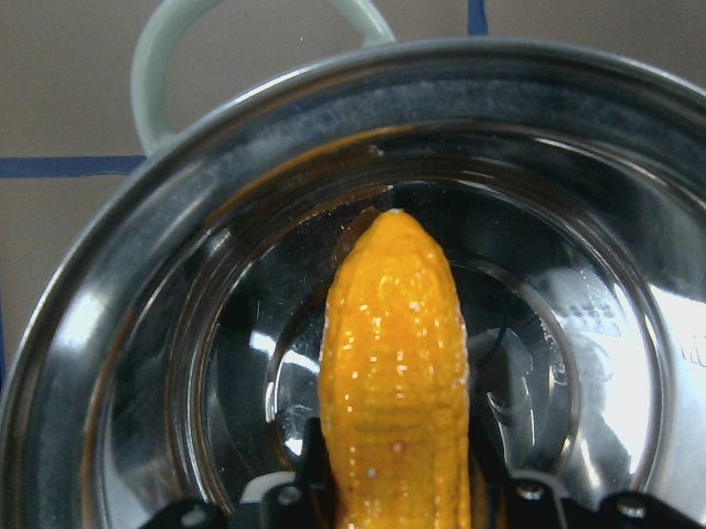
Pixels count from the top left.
(1) what is distance of the spot at pixel (x=56, y=434) to the camera
Solution: I'd estimate 0.14 metres.
(2) Which of the two, the spot at pixel (x=279, y=205) or the spot at pixel (x=198, y=142), is further from the camera?
Solution: The spot at pixel (x=279, y=205), it's more distant.
(3) Which is closer: the spot at pixel (x=535, y=202), the spot at pixel (x=249, y=141)?
Solution: That would be the spot at pixel (x=249, y=141).
(4) the depth at the spot at pixel (x=345, y=165)?
Solution: I'd say 0.17 metres.
(5) Camera distance of the spot at pixel (x=200, y=419)?
Solution: Estimated at 0.19 metres.
